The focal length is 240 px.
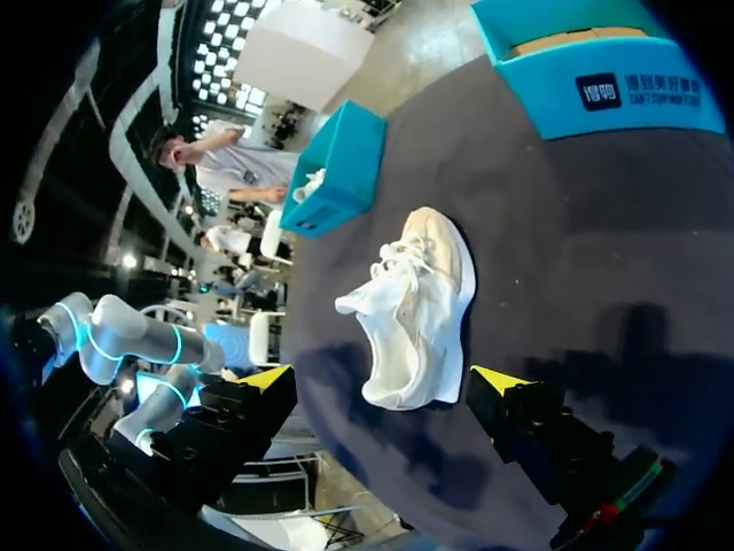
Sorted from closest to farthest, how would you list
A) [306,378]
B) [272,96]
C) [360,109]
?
[360,109], [306,378], [272,96]

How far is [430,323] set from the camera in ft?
0.877

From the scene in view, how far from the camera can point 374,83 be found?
278.4cm

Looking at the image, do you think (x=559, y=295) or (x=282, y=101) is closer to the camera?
(x=559, y=295)

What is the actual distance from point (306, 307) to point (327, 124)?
59.6cm

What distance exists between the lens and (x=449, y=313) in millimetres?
286

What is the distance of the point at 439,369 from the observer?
27.4cm

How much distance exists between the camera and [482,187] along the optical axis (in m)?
0.322

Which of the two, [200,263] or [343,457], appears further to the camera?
[200,263]

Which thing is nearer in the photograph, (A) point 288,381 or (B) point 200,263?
(A) point 288,381

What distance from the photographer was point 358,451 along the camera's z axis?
1.429ft

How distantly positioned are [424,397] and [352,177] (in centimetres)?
47.7

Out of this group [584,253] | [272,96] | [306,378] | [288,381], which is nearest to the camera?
[288,381]

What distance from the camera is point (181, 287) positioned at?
195.73 inches

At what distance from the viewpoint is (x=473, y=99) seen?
35.0 centimetres

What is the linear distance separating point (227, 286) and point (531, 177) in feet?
12.222

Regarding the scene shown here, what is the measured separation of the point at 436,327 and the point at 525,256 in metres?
0.141

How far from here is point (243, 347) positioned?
2.841m

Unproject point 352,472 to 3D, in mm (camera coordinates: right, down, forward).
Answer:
(-72, 448, 436)

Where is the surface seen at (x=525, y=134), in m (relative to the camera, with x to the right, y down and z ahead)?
(0.212, -0.219, 0.263)

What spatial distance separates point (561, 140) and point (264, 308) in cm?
418.3

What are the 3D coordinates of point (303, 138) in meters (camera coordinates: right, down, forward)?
(-1.889, -3.407, 4.773)

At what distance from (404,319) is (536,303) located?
0.156m
